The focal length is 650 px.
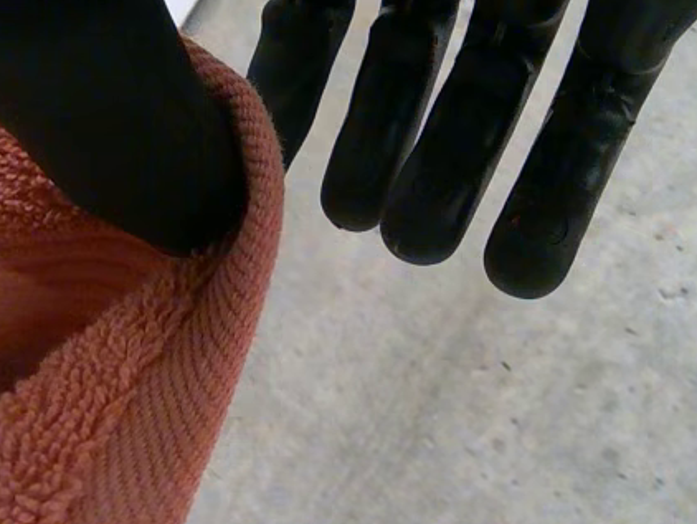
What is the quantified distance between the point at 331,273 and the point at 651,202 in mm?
353

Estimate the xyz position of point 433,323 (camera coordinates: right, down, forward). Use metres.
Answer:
(0.093, 0.067, 0.717)

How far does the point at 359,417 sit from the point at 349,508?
0.318ft

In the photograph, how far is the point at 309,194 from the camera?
816 mm

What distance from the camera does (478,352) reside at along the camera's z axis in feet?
2.264

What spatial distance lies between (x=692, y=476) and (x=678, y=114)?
14.15 inches

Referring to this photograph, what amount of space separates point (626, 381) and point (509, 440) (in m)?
0.127

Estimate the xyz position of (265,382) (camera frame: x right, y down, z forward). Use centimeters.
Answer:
(-10.0, 14.4, 77.0)

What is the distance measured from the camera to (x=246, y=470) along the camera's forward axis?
0.748m

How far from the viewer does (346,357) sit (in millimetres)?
742

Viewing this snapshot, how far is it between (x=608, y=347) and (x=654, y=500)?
0.475 feet

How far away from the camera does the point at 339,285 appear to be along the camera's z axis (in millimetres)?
768

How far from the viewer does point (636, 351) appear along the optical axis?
636 mm

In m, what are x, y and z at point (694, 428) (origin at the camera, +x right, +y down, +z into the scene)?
(0.318, 0.154, 0.600)

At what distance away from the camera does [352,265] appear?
0.770 meters

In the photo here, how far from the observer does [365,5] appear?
86.0 cm

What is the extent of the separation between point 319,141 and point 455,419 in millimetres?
379

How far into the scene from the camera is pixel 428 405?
694mm
